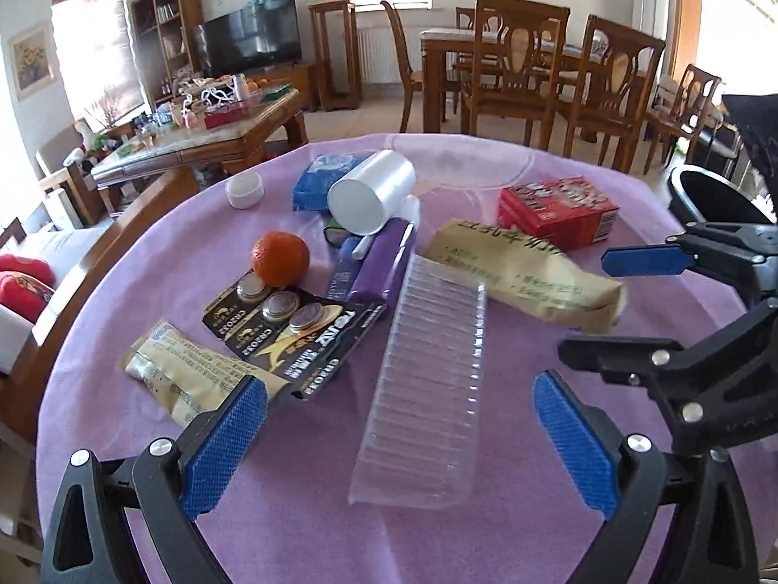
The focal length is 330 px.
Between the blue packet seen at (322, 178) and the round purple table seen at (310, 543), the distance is 9.7in.
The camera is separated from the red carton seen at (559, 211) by 7.7in.
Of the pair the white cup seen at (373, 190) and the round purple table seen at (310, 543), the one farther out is the white cup.
